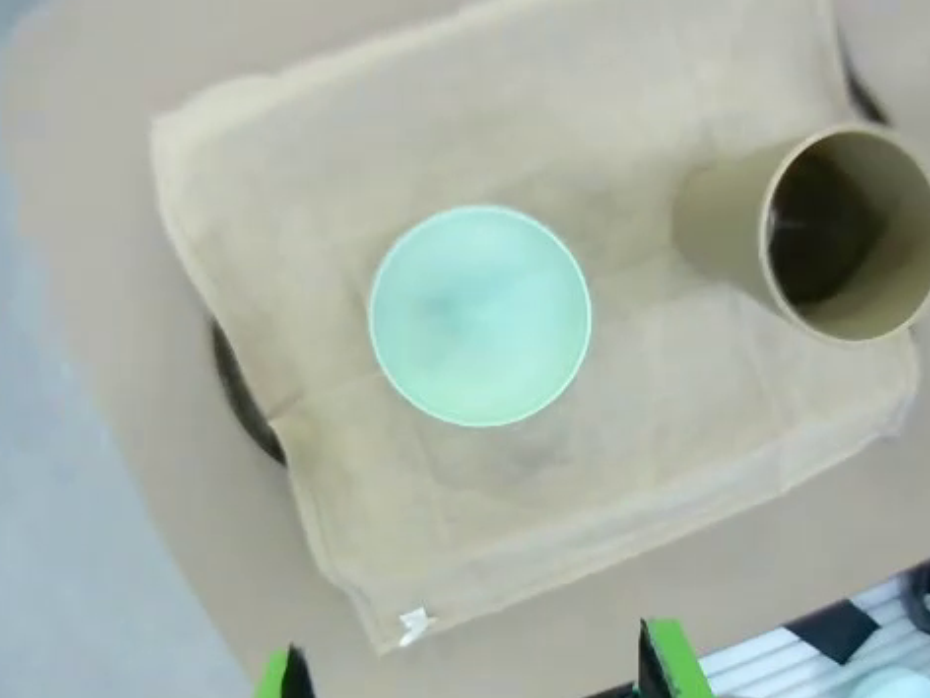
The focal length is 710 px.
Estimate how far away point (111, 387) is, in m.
0.41
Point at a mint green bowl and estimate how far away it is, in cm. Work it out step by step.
Pixel: (481, 314)
Edge pixels: (369, 317), (590, 317)
Size in the image = 590 − 369 = 221 px
Real size ≈ 11.4 cm
Distance from the camera = focal length × real size ÷ size in the image = 710 × 11.4 ÷ 221 = 36.6 cm
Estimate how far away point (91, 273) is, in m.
0.39
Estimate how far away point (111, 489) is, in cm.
130.3
